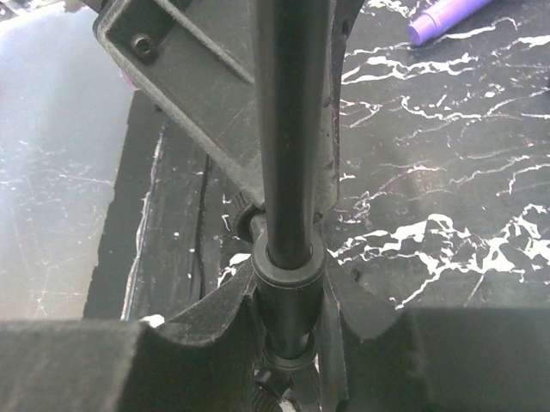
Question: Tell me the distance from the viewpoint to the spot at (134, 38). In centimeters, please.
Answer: 12.1 cm

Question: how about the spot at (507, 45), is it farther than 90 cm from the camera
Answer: No

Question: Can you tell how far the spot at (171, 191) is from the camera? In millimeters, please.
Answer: 430 mm

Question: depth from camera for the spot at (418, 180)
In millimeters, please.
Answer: 336 mm

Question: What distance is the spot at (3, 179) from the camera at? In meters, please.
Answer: 0.549 m

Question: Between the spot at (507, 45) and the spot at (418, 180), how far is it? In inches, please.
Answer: 7.4 in

